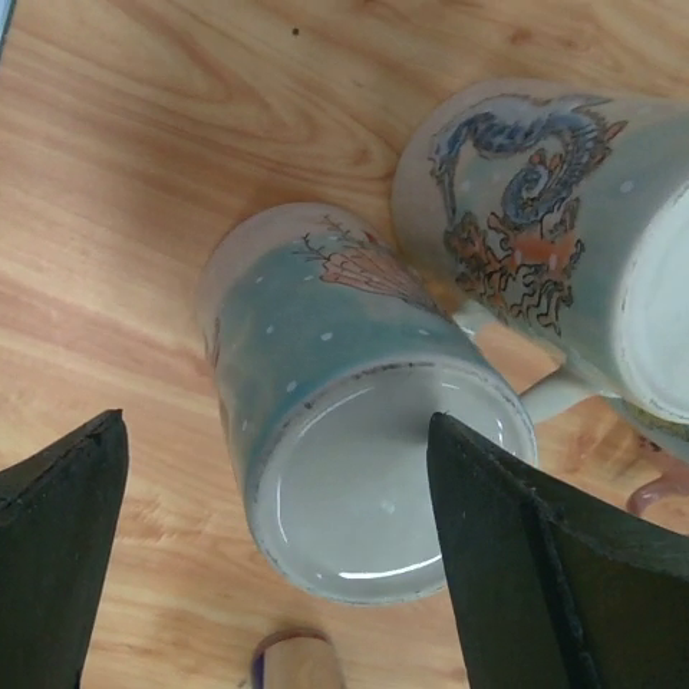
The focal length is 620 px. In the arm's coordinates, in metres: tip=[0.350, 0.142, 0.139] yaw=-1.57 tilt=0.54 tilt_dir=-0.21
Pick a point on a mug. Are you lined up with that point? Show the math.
Mug: pixel (339, 355)
Spot straight below the gripper: (275, 422)
Error right in the picture ≈ 0.016 m
Error up in the picture ≈ 0.016 m
Picture right, in the arm's axes = (cos(yaw), sin(yaw)) = (cos(-1.57), sin(-1.57)) = (0.001, -1.000)
Picture up, in the arm's axes = (-sin(yaw), cos(yaw)) = (1.000, 0.001)
Move = error right · picture right + error up · picture up = 0.016 · (0.001, -1.000) + 0.016 · (1.000, 0.001) = (0.016, -0.016) m
New position = tip + move = (0.350, 0.142) + (0.016, -0.016) = (0.366, 0.126) m
Length of the move = √(0.016² + (-0.016)²) = 0.023 m
Lined up (within 0.02 m)? 0.023 ≥ 0.02, so no
